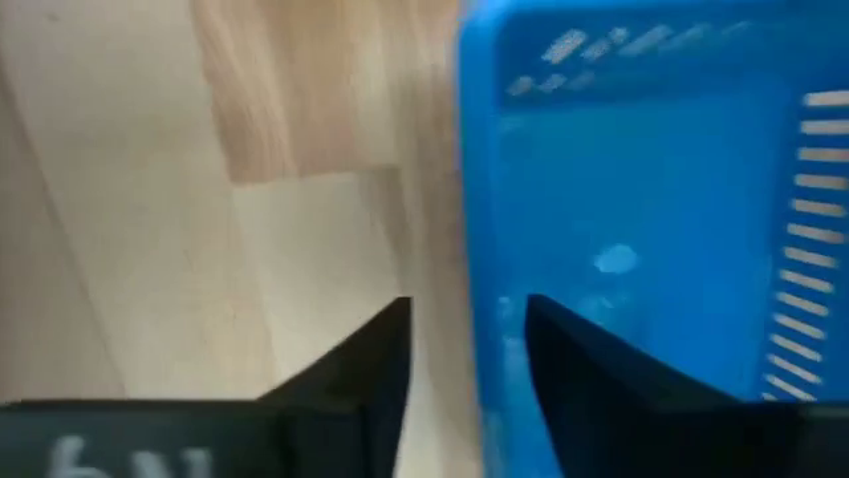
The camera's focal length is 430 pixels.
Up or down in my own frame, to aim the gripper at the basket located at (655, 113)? Up
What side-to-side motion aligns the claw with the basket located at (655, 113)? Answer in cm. Right by 5.3 centimeters
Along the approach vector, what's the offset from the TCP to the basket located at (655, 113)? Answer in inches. 1.1 inches
